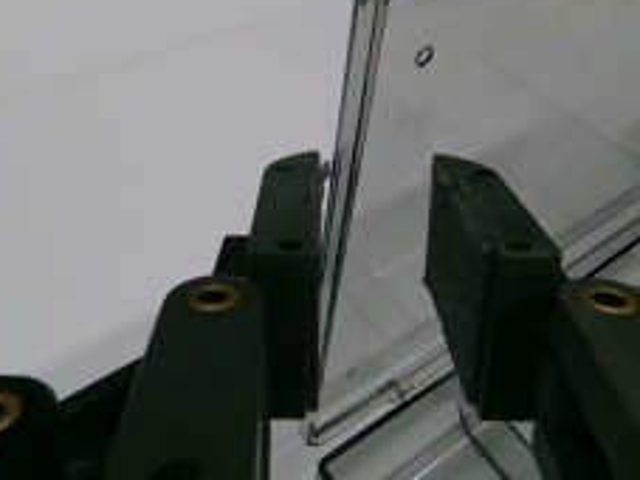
(1) Not the pixel distance, the real one: how far is point (x=80, y=303) from point (x=54, y=292)? (Unit: mm) A rough figure will do.
Solution: 11 mm
(2) Not the pixel distance, the real one: how far is point (x=133, y=77) from point (x=367, y=464)?
(A) 219 mm
(B) 349 mm
(C) 137 mm
Solution: (A) 219 mm
(3) Not the pixel distance, the real one: how far is point (x=542, y=292) from point (x=441, y=49)?
(A) 63 mm
(B) 179 mm
(C) 38 mm
(D) 106 mm
Solution: (C) 38 mm
(4) Can you tell how far point (x=441, y=49) is from the camera?
(A) 173 mm
(B) 63 mm
(C) 88 mm
(D) 123 mm
Solution: (C) 88 mm
(5) Is point (x=80, y=303) nearer than 300 mm to the camera or not?
(A) Yes
(B) No
Solution: (A) Yes
(6) How far does the camera sit from point (x=542, y=292)?
(A) 147 mm
(B) 78 mm
(C) 41 mm
Solution: (B) 78 mm
(7) how much farther is point (x=54, y=292) compared to point (x=367, y=464)
(A) 52 mm
(B) 87 mm
(C) 31 mm
Solution: (C) 31 mm
